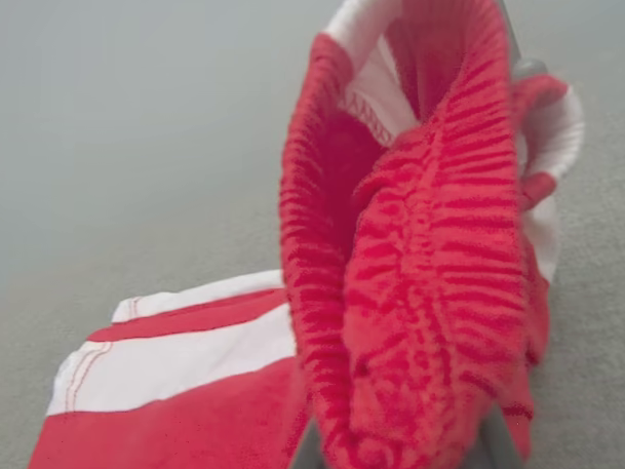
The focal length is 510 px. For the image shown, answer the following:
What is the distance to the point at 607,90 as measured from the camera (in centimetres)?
22.8

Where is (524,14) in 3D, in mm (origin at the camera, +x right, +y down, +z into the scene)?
(225, -236, 521)

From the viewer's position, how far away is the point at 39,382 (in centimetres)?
32.2

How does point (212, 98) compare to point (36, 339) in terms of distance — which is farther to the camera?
point (212, 98)

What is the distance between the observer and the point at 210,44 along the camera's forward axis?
613mm

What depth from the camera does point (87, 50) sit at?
65.2cm

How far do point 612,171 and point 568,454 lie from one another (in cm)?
11.5

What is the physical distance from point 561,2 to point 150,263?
47.1 cm

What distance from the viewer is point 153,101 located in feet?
2.226

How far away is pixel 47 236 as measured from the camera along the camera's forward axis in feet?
2.917

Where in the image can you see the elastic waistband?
(412,261)

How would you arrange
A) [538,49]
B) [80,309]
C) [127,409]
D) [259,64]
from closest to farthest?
[127,409], [80,309], [538,49], [259,64]

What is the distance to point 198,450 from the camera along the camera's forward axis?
18.1cm

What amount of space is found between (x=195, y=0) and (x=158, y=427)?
50.5cm

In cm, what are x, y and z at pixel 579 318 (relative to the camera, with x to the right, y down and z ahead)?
(8.0, 2.5, 14.2)

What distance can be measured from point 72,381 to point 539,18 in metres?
0.533

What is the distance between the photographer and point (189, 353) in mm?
228

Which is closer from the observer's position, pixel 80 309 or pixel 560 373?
pixel 560 373
